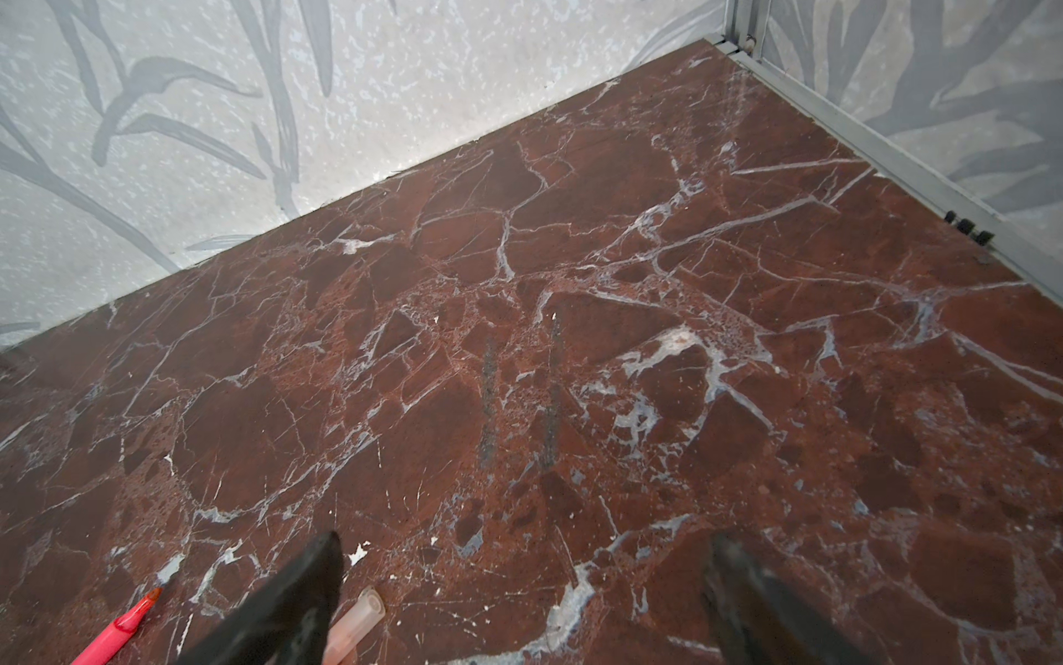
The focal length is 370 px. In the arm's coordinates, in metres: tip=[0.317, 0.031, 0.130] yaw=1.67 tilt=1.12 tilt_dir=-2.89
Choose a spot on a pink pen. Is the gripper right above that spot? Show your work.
Pink pen: at (119, 631)
Spot straight below the gripper: (589, 587)
Gap right in the image ≈ -0.305 m
Gap up in the image ≈ -0.014 m
Image right, in the arm's axes = (cos(yaw), sin(yaw)) = (cos(1.67), sin(1.67)) = (-0.099, 0.995)
Image up, in the arm's axes = (-sin(yaw), cos(yaw)) = (-0.995, -0.099)
Move = gap right × image right + gap up × image up = -0.305 × (-0.099, 0.995) + (-0.014) × (-0.995, -0.099) = (0.044, -0.302) m
Target = tip + move = (0.317, 0.031) + (0.044, -0.302) = (0.361, -0.271) m
Distance to move = √(0.044² + (-0.302)²) = 0.305 m
Lined up (within 0.02 m)? 0.305 ≥ 0.02, so no
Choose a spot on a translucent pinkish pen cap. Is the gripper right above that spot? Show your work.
Translucent pinkish pen cap: at (363, 617)
Spot straight below the gripper: (589, 587)
Gap right in the image ≈ -0.122 m
Gap up in the image ≈ -0.009 m
Image right, in the arm's axes = (cos(yaw), sin(yaw)) = (cos(1.67), sin(1.67)) = (-0.099, 0.995)
Image up, in the arm's axes = (-sin(yaw), cos(yaw)) = (-0.995, -0.099)
Move = gap right × image right + gap up × image up = -0.122 × (-0.099, 0.995) + (-0.009) × (-0.995, -0.099) = (0.021, -0.120) m
Target = tip + move = (0.317, 0.031) + (0.021, -0.120) = (0.338, -0.089) m
Distance to move = √(0.021² + (-0.120)²) = 0.122 m
Lined up (within 0.02 m)? 0.122 ≥ 0.02, so no
